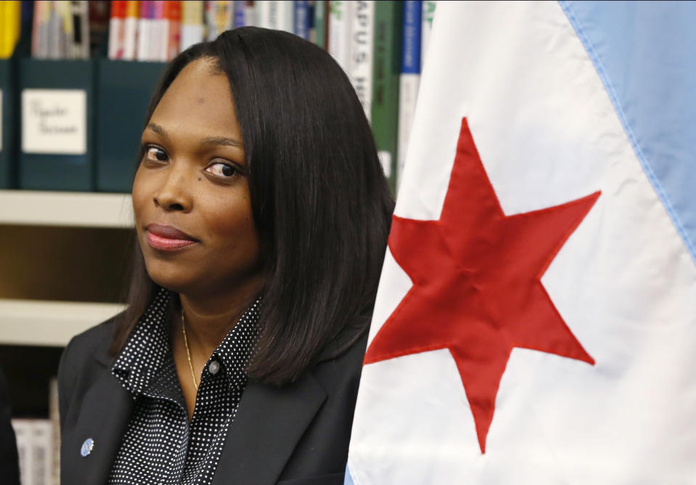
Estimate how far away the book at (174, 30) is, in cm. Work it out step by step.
Endpoints: (172, 0), (173, 58)
True span ≈ 6.0 cm
Apparent span = √((173 − 172)² + (58 − 0)²) = 58 px
Focal length ≈ 2910 px
Depth = focal length × true span ÷ apparent span = 2910 × 6.0 ÷ 58 = 301.0 cm
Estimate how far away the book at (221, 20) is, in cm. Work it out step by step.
Endpoints: (210, 1), (210, 40)
True span ≈ 4.1 cm
Apparent span = 40 − 1 = 39 px
Depth = focal length × true span ÷ apparent span = 2910 × 4.1 ÷ 39 = 305.9 cm
